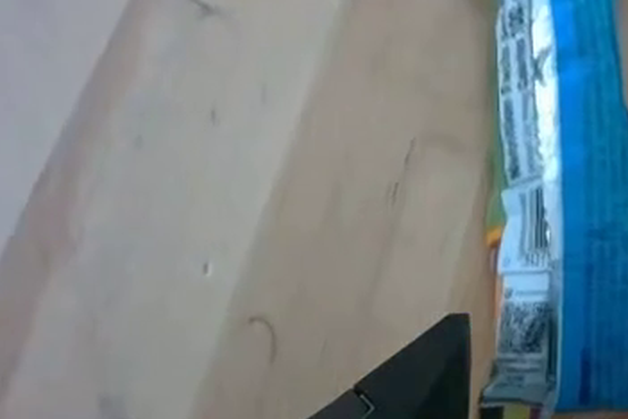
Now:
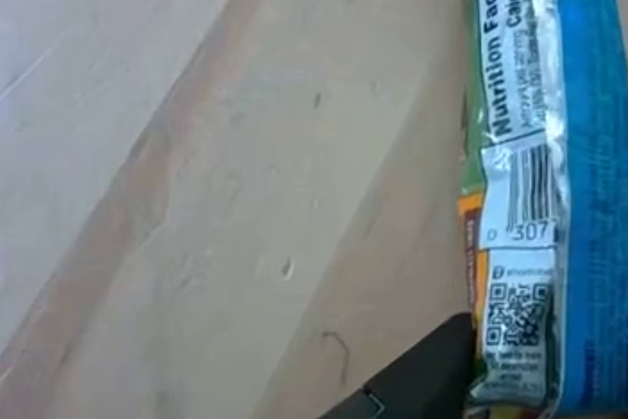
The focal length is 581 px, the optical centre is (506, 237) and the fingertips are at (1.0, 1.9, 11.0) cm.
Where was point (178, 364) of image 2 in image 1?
[117, 363]
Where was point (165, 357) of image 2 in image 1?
[104, 357]
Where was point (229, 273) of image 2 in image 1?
[152, 278]
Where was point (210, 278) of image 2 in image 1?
[134, 282]
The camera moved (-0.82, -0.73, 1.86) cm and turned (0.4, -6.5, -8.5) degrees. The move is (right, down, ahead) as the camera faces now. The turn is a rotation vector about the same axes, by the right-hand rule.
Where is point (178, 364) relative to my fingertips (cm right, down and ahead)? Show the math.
Same point in image 1: (117, 363)
Lens distortion: small
Without the rotation = (117, 363) rotated by (-0.4, 6.5, 8.5) degrees = (192, 308)
Disparity in y = 308 − 364 = -56 px
Pixels from centre = 308 − 237 = 71 px
Depth = (focal length × move down − pixels from centre × move ahead) ÷ disparity = (581 × (-0.73) − 71 × 1.86) ÷ (-56) = (-424.13 − 132.06) ÷ (-56) = -556.19 ÷ (-56) = 9.9 cm
Right of the camera = (x − centre x) × depth ÷ focal length = (178 − 506) × 9.9 ÷ 581 = -5.6 cm
Down from the camera = (y − centre y) × depth ÷ focal length = (364 − 237) × 9.9 ÷ 581 = 2.2 cm
From the fingertips = (right, down, depth) − fingertips = (-5.6, 2.2, 9.9) − (1.0, 1.9, 11.0) = (-6.6, 0.3, -1.1) cm
Between the fingers? no
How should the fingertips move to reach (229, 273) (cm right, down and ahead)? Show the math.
Same point in image 1: (152, 278)
Lens distortion: small
Without the rotation = (152, 278) rotated by (-0.4, 6.5, 8.5) degrees = (234, 235)
Disparity in y = 235 − 273 = -38 px
Pixels from centre = 235 − 237 = -2 px
Depth = (focal length × move down − pixels from centre × move ahead) ÷ disparity = (581 × (-0.73) − (-2) × 1.86) ÷ (-38) = (-424.13 − (-3.72)) ÷ (-38) = -420.41 ÷ (-38) = 11.1 cm
Right of the camera = (x − centre x) × depth ÷ focal length = (229 − 506) × 11.1 ÷ 581 = -5.3 cm
Down from the camera = (y − centre y) × depth ÷ focal length = (273 − 237) × 11.1 ÷ 581 = 0.7 cm
From the fingertips = (right, down, depth) − fingertips = (-5.3, 0.7, 11.1) − (1.0, 1.9, 11.0) = (-6.3, -1.2, 0.1) cm
Between the fingers? no
